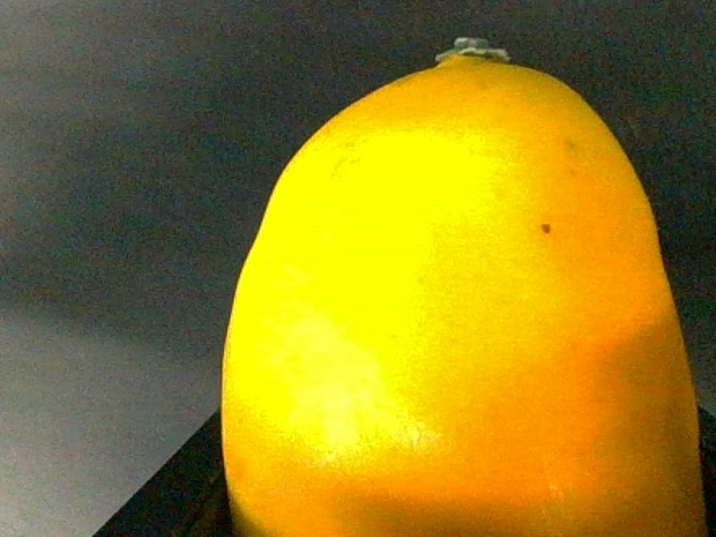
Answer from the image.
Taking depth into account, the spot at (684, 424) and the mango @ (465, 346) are 0.030 metres apart.
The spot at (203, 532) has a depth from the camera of 0.075 metres.
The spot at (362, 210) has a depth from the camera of 0.071 metres.
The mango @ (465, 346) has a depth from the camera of 0.067 metres.
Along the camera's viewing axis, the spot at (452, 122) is 0.072 metres out.
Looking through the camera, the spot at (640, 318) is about 0.072 metres away.
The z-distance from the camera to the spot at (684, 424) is 0.074 metres.
